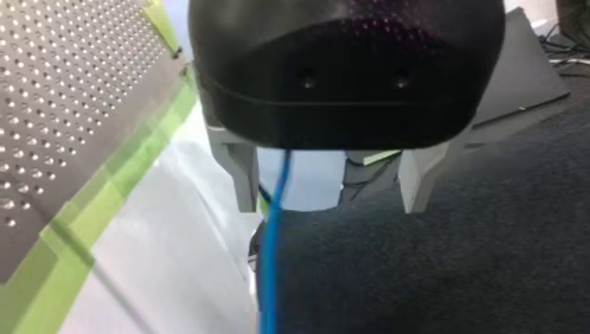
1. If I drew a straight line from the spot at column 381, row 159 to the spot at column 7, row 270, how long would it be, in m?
1.041 metres.
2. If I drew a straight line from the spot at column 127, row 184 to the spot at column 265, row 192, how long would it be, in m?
0.443 metres.
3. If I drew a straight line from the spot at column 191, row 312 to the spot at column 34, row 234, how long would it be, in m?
0.215 metres.
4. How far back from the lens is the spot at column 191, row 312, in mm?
480 millimetres.
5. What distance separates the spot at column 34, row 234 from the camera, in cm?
31.0 centimetres.
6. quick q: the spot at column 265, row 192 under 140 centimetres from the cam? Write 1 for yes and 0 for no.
1
